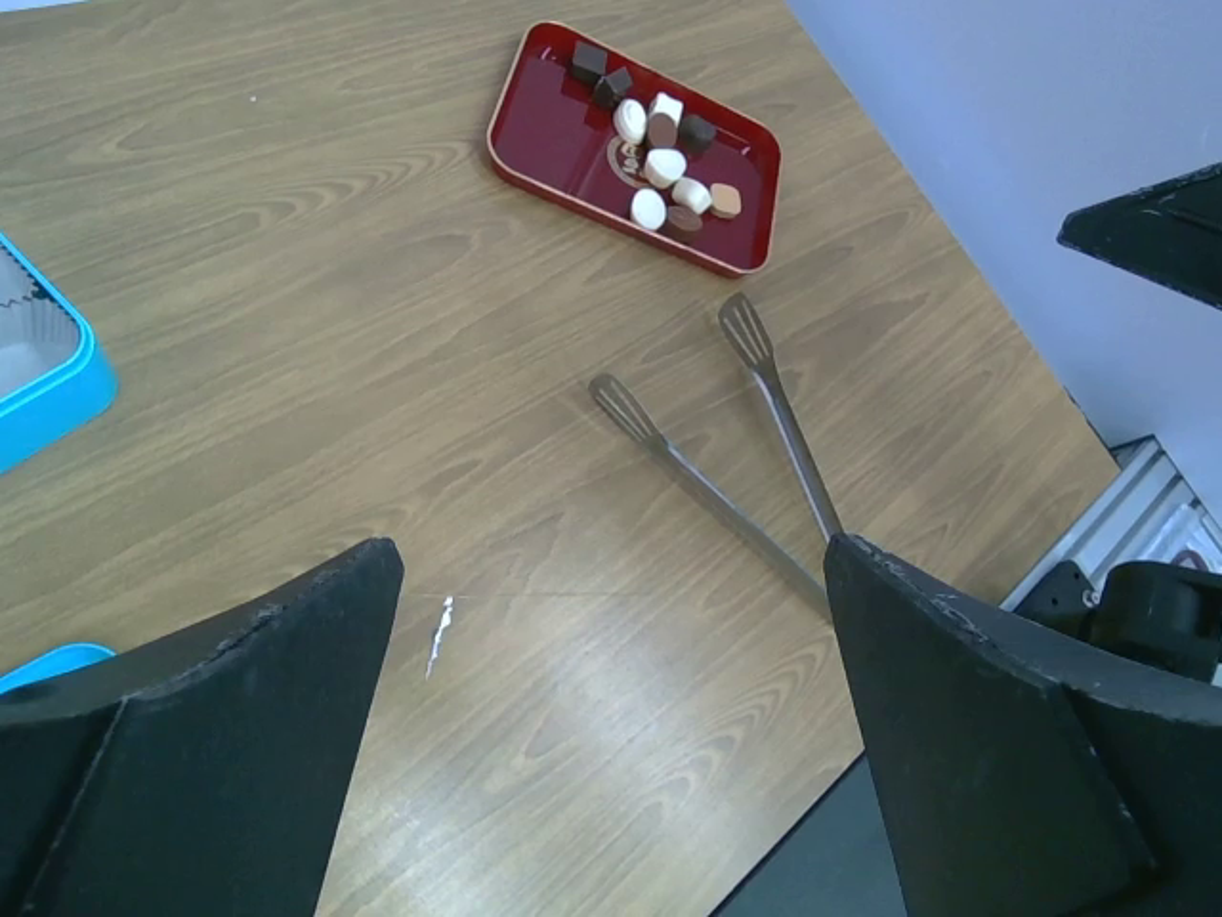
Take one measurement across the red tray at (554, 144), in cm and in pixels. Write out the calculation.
Physical size ~ 24.3 cm
Edges: (504, 89), (775, 210)
Size in pixels = sqrt((775 - 504)**2 + (210 - 89)**2) = 297 px
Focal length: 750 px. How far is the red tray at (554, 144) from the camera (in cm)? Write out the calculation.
Distance from the camera = focal length * physical size / size in pixels = 750 * 24.3 / 297 = 61.4 cm
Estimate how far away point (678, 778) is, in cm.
46.2
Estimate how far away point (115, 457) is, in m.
0.406
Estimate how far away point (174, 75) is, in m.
0.490
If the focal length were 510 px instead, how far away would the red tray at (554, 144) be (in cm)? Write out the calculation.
Distance from the camera = focal length * physical size / size in pixels = 510 * 24.3 / 297 = 41.7 cm
